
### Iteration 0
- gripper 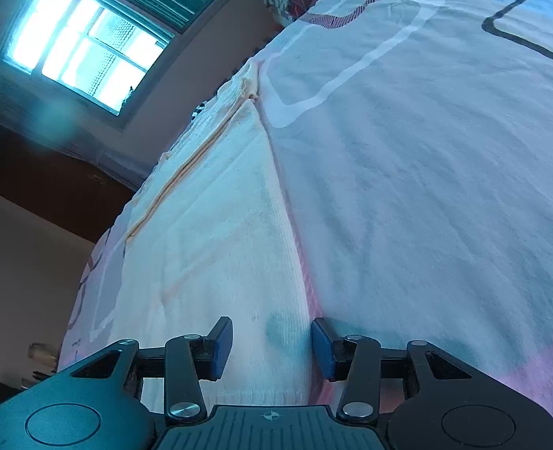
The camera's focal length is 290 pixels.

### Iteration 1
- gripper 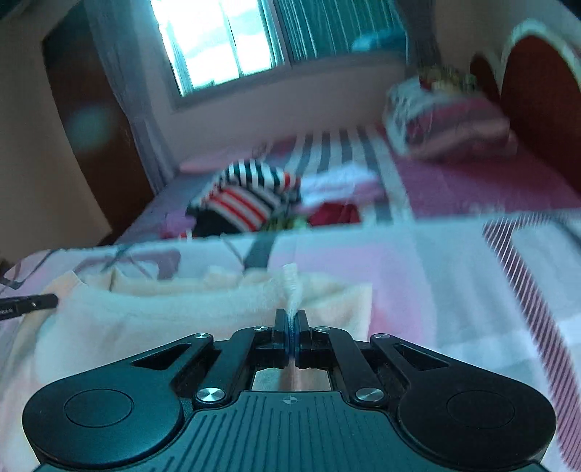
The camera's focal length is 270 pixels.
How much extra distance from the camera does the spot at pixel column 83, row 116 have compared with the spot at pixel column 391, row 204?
roughly 2.4 ft
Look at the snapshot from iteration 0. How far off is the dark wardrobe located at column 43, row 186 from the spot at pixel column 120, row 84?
roughly 3.5 ft
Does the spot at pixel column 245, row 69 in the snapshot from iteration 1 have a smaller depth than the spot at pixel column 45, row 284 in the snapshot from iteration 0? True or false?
true
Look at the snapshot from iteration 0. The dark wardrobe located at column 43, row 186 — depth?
roughly 6.3 ft
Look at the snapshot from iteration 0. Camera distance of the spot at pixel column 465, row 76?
roughly 0.5 ft
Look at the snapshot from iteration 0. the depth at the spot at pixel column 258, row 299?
roughly 0.5 ft
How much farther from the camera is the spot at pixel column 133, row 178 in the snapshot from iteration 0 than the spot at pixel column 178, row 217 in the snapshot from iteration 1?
3.7 ft
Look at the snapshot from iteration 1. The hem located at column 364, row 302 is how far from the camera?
roughly 0.5 ft
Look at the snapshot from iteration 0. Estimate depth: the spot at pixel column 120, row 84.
roughly 6.1 ft
